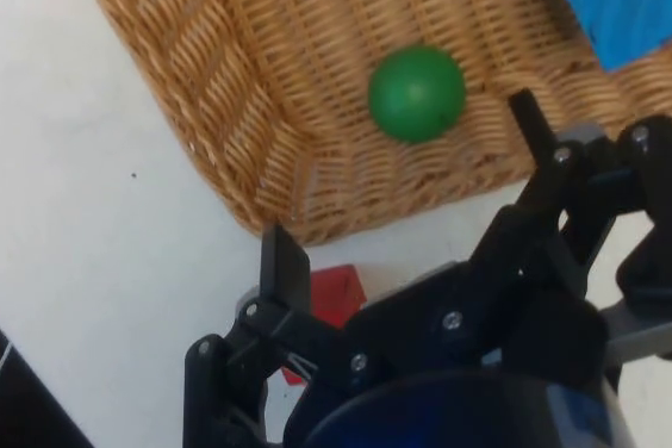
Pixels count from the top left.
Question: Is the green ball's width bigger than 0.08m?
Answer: No

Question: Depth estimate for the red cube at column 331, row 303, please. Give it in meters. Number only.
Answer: 0.41

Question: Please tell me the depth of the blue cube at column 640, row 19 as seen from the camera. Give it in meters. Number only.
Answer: 0.27

